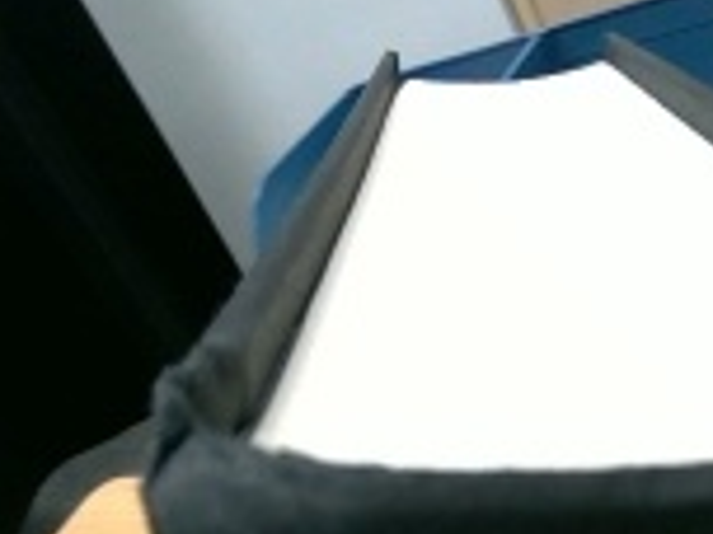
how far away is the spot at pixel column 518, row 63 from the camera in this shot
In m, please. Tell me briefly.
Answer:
The depth is 0.33 m.
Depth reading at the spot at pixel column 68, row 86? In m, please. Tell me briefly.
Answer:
The depth is 1.66 m.
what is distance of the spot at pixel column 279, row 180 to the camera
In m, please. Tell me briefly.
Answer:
Looks like 0.36 m.
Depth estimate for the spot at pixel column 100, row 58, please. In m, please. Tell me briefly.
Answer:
The spot at pixel column 100, row 58 sits about 1.63 m away.
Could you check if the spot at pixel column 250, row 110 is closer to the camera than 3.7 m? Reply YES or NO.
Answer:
YES
